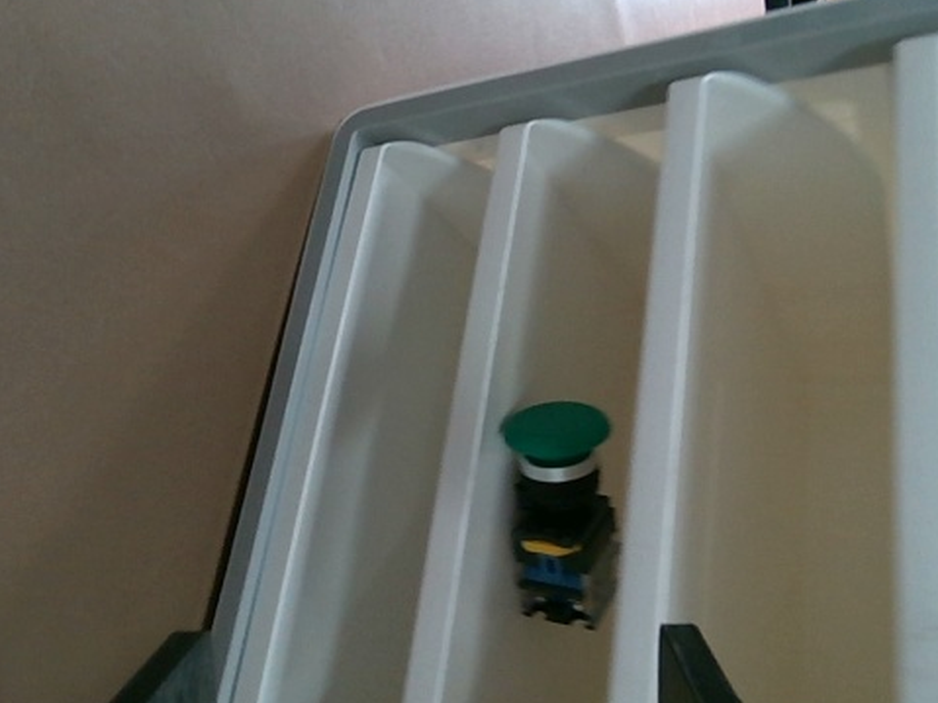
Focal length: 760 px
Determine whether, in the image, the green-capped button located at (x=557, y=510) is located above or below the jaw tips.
In the image, the green-capped button located at (x=557, y=510) is above the jaw tips.
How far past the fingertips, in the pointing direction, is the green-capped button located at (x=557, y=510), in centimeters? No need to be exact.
Something like 10 cm.
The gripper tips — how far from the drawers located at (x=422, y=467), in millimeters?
160 mm, roughly.
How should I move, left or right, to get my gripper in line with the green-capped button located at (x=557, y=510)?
Going by the photo, right.
